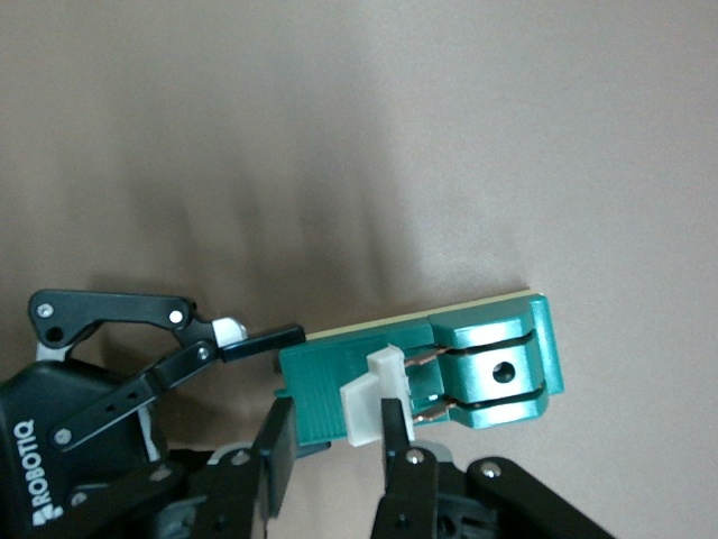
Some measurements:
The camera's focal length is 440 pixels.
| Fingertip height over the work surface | 0.053 metres |
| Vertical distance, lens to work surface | 0.213 metres |
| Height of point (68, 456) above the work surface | 0.057 metres |
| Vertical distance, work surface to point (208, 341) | 0.033 metres |
